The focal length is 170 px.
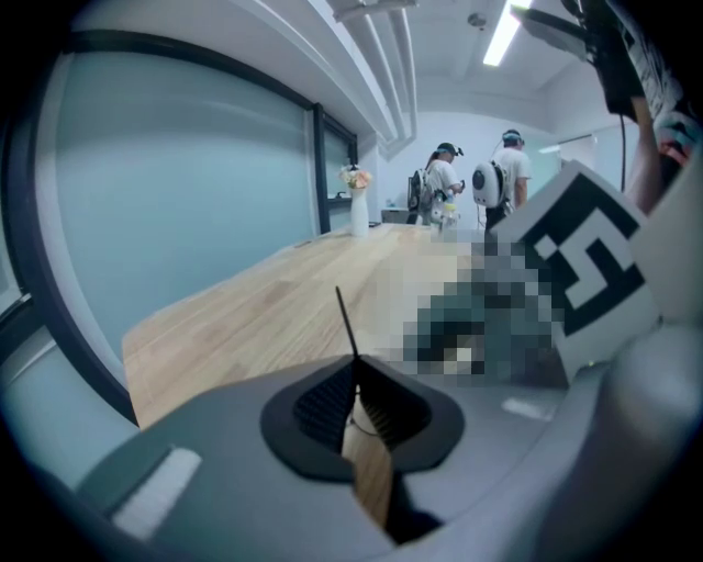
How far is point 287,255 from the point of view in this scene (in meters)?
0.598

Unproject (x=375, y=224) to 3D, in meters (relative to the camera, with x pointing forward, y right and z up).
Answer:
(1.141, 0.142, 0.379)

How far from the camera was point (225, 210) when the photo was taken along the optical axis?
27.80 inches

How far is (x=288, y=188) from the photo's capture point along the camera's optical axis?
1086mm

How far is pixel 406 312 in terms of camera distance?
0.922 ft

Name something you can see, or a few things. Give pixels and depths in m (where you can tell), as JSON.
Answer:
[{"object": "glass wall", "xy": [186, 186]}, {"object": "long wooden table", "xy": [274, 313], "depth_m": 0.281}]

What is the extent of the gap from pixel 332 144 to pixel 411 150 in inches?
76.38

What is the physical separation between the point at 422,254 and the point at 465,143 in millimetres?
3374

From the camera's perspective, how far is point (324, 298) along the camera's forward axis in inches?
12.93

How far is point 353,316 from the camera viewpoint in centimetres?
27.4

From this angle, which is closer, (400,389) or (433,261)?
(400,389)

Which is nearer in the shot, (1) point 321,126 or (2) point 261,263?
(2) point 261,263

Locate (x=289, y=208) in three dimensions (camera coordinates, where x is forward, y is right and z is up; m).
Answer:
(1.141, -0.487, 0.522)

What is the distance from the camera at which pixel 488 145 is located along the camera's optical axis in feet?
6.730

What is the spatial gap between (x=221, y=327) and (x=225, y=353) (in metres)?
0.072

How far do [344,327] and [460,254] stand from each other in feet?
1.866

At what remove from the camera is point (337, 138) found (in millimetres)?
1593

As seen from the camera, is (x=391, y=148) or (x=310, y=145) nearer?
(x=310, y=145)
